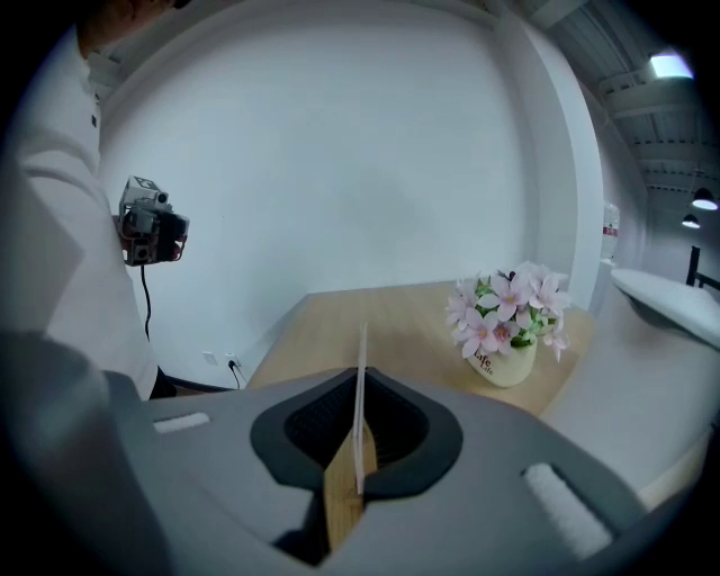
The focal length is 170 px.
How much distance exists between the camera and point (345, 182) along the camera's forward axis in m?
0.571

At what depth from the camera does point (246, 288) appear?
2.258ft

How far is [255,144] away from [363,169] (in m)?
0.464

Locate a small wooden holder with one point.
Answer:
[341,506]

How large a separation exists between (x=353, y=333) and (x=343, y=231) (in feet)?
1.288

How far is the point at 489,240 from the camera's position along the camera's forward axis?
0.646 metres

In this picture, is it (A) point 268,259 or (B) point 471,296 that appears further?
(A) point 268,259

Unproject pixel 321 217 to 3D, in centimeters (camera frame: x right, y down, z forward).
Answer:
(-14.9, -26.1, 60.8)

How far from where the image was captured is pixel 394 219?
2.025 ft

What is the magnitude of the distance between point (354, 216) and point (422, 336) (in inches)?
18.77

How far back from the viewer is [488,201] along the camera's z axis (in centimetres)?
59.6

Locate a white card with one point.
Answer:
(360, 394)

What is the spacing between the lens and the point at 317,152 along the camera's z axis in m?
0.531

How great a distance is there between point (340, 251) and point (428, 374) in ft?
1.696

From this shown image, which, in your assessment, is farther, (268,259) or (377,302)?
(268,259)

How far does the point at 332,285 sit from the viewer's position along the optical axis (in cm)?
68.9

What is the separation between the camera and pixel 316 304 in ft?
1.948

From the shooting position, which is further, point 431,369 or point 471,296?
point 431,369

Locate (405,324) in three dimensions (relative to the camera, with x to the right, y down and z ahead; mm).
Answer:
(117, 99, 428)
